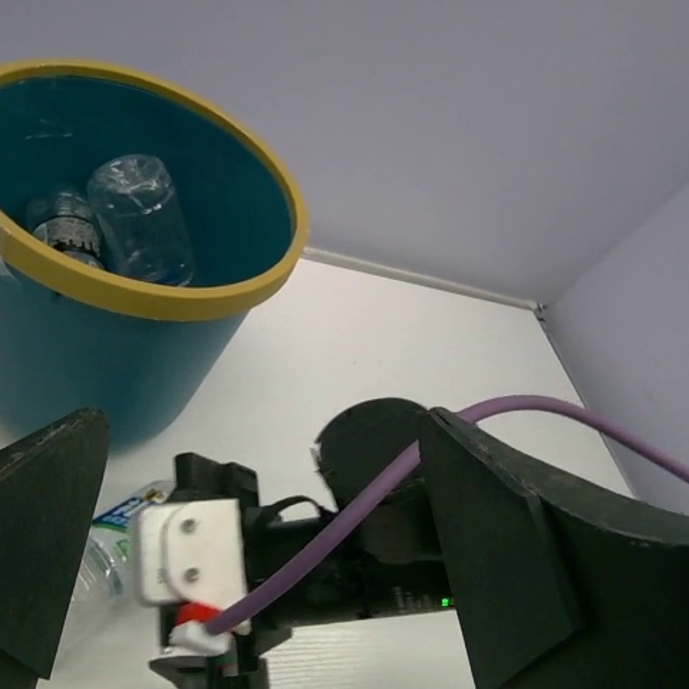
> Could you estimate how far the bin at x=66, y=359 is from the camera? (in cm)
37.7
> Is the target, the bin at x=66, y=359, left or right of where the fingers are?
left
